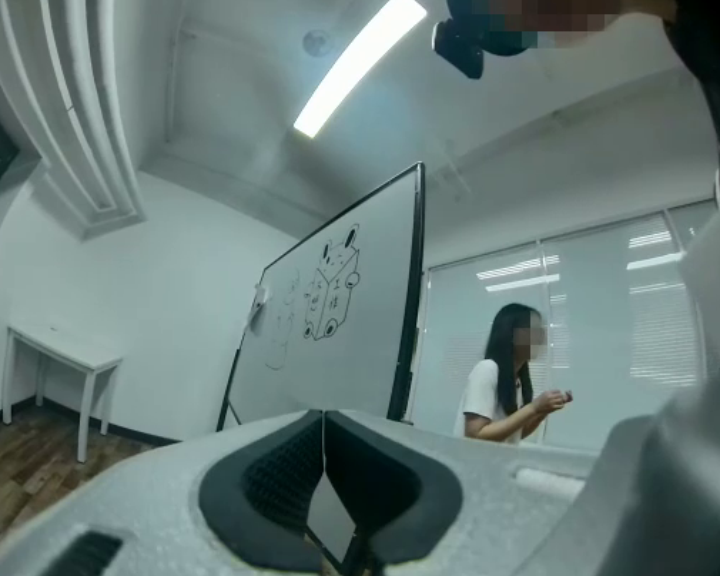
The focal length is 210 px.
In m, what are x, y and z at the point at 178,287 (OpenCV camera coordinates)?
(-1.683, -0.040, 1.595)

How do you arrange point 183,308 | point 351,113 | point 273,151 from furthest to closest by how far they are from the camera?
point 273,151
point 351,113
point 183,308

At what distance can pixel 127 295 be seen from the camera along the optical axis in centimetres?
126.3

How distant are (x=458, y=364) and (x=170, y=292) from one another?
2.712m

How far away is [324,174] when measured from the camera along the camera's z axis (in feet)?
9.000

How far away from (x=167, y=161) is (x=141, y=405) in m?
2.637

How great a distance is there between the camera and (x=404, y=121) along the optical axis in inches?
76.91

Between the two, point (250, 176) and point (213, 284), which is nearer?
point (213, 284)

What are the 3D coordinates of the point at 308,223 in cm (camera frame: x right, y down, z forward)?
(-67.4, -88.9, 281.3)

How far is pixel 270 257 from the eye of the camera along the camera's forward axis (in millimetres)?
2264

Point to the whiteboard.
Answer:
(331, 287)

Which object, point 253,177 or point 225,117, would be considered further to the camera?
point 253,177

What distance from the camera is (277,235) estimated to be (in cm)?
237.3

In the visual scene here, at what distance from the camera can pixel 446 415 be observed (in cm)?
164.9

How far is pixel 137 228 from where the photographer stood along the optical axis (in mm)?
1391

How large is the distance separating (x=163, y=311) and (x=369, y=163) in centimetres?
278.3

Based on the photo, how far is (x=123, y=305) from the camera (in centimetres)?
122.3

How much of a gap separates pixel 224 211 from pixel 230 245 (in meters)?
0.412
